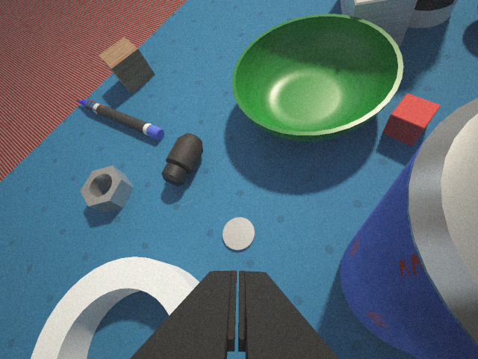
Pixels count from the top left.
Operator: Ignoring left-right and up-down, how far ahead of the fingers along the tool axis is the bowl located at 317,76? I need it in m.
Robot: I'd say 0.142 meters.
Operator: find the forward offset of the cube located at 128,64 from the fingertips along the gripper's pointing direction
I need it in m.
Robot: 0.179 meters in the pointing direction.
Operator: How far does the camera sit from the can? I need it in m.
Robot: Depth: 0.047 meters.
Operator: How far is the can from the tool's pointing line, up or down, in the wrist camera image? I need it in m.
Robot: The can is 0.036 meters up.
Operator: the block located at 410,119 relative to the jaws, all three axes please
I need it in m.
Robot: 0.109 meters right, 0.061 meters up and 0.079 meters forward, relative to the hand.
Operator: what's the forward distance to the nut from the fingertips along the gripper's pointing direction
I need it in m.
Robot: Approximately 0.120 meters.
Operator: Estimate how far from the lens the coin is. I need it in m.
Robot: Approximately 0.177 meters.
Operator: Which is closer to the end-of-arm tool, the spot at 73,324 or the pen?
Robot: Looks like the spot at 73,324.
